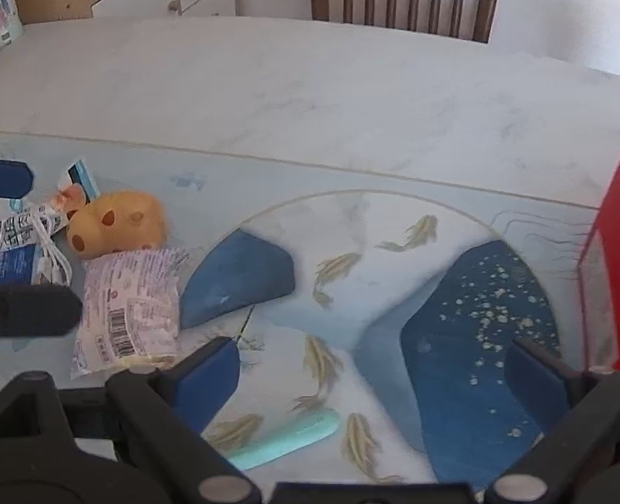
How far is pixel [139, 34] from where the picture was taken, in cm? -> 63.0 centimetres, roughly.
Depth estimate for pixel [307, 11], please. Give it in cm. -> 121.9 centimetres.
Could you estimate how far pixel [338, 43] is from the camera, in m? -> Approximately 0.568 metres.
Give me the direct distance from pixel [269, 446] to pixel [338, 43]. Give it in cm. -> It comes to 47.8 centimetres.
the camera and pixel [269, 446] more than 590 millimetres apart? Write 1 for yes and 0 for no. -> 0
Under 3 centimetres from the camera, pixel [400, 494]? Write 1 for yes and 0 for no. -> 0
